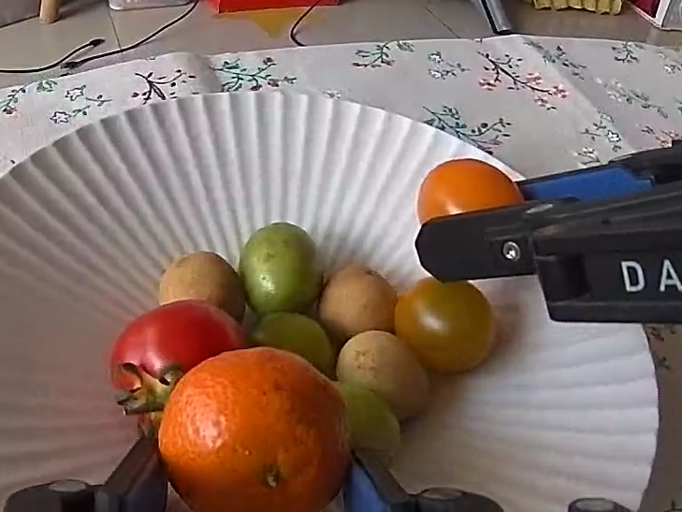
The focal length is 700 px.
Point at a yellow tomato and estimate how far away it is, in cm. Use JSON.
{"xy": [443, 325], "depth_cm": 19.4}
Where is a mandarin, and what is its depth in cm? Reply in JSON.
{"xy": [253, 440], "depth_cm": 13.1}
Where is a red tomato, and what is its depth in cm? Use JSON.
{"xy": [173, 336], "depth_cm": 17.3}
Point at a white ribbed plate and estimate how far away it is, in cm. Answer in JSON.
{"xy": [14, 241], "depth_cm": 20.6}
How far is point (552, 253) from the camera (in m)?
0.12
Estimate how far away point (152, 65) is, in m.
0.33
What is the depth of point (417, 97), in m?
0.34
